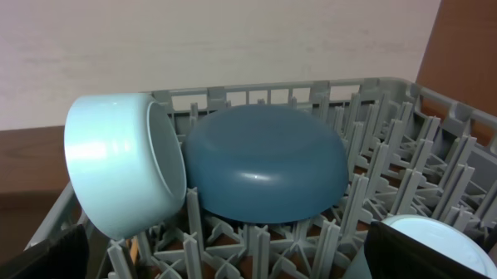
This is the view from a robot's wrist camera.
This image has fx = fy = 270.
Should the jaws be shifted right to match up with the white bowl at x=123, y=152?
no
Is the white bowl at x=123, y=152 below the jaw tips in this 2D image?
no
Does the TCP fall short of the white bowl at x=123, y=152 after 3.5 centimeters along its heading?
yes
